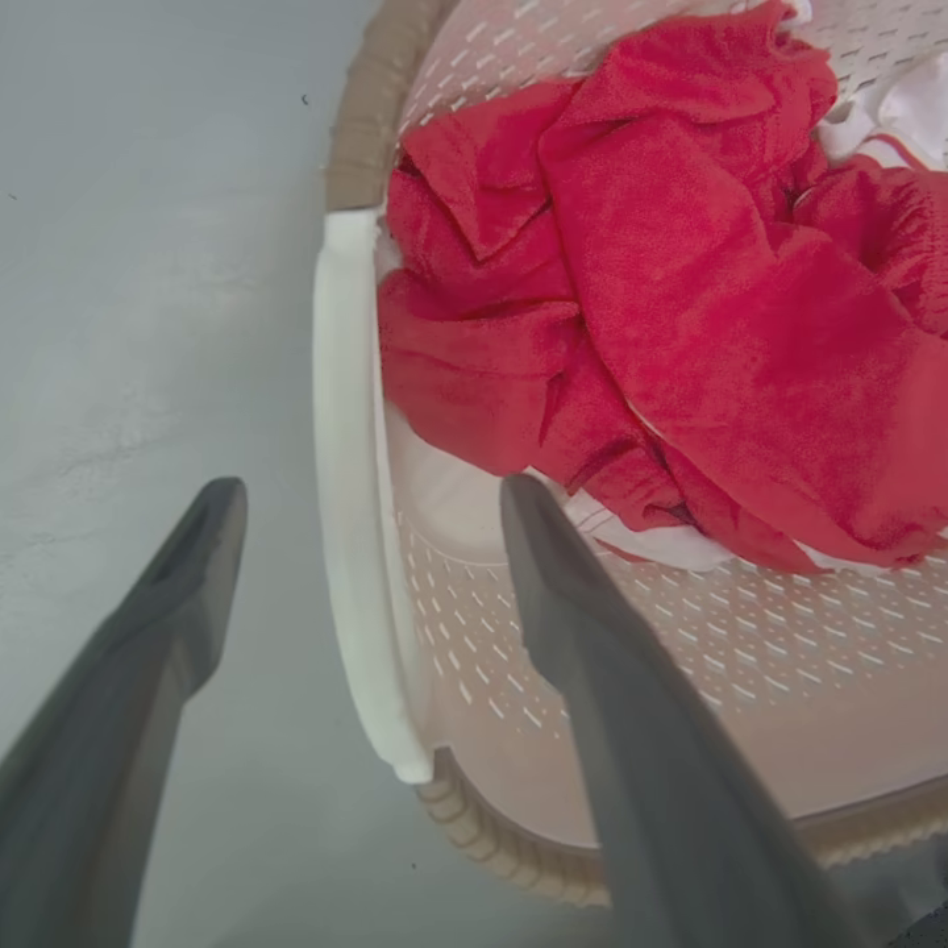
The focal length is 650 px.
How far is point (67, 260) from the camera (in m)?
0.252
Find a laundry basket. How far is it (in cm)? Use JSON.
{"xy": [922, 689], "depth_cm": 22.7}
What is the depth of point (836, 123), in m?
0.262
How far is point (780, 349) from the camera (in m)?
0.244
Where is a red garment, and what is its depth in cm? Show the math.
Pixel: (682, 307)
Edges: (592, 75), (802, 570)
Size in the image = sqrt((802 - 592)^2 + (570 - 75)^2) = 538 px
Actual size: about 21.7 cm
Distance = focal length * actual size / size in the image = 650 * 21.7 / 538 = 26.2 cm
